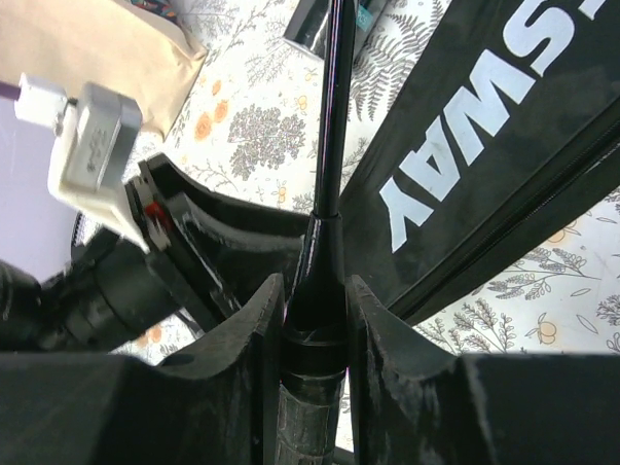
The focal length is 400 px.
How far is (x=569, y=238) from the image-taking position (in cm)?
24.5

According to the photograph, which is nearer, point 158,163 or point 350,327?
point 350,327

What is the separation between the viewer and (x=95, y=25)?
47.9 cm

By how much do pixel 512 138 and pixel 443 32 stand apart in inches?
4.37

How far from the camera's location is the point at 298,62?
1.395 ft

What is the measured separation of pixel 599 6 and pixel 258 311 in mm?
287

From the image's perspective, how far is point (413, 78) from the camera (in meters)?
0.330

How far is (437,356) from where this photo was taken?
0.075 meters

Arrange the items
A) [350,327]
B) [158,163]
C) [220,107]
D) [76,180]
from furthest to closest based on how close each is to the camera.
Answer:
[220,107]
[158,163]
[76,180]
[350,327]

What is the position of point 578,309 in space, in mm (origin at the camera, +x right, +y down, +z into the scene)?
(162, 46, 237)

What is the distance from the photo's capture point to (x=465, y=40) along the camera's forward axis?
303 millimetres

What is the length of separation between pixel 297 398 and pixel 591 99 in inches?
9.86

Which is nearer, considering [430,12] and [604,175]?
[604,175]

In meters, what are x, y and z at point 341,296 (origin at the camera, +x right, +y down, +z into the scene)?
(0.010, 0.019, 0.121)

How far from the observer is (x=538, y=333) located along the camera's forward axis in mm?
250

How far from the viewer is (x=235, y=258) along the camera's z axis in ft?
0.724

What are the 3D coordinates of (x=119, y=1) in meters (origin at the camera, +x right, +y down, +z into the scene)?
(-0.228, -0.276, 0.483)

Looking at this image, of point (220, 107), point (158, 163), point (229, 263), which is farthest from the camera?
point (220, 107)

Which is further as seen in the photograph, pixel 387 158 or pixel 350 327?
pixel 387 158

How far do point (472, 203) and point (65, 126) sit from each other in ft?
0.805

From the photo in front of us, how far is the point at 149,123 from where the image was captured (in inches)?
22.53

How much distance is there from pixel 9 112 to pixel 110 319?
0.714 metres

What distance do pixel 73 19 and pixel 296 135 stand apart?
30.3 centimetres
